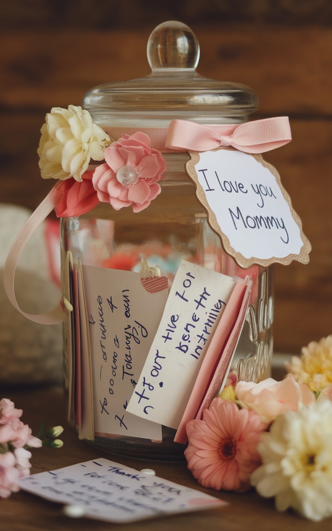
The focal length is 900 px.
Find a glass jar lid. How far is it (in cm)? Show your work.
Location: (170, 87)
Edges: (86, 94), (248, 87)
Apparent span = sqrt((248 - 86)**2 + (94 - 87)**2) = 162 px
True span ~ 8.7 cm
Depth = focal length * true span / apparent span = 900 * 8.7 / 162 = 48.3 cm
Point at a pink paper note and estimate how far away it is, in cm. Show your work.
Location: (212, 358)
Edges: (177, 441), (242, 283)
Apparent span = sqrt((242 - 177)**2 + (441 - 283)**2) = 171 px
True span ~ 8.8 cm
Depth = focal length * true span / apparent span = 900 * 8.8 / 171 = 46.3 cm
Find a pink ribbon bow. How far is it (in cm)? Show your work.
Location: (230, 135)
Edges: (166, 137), (290, 133)
Apparent span = sqrt((290 - 166)**2 + (137 - 133)**2) = 124 px
True span ~ 6.6 cm
Depth = focal length * true span / apparent span = 900 * 6.6 / 124 = 47.9 cm
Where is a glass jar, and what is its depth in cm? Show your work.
Location: (169, 209)
Edges: (163, 24), (176, 458)
Apparent span = sqrt((176 - 163)**2 + (458 - 24)**2) = 434 px
True span ~ 23.1 cm
Depth = focal length * true span / apparent span = 900 * 23.1 / 434 = 47.9 cm
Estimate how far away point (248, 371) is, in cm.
49.8
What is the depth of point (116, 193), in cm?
46.4
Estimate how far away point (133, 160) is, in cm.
46.7
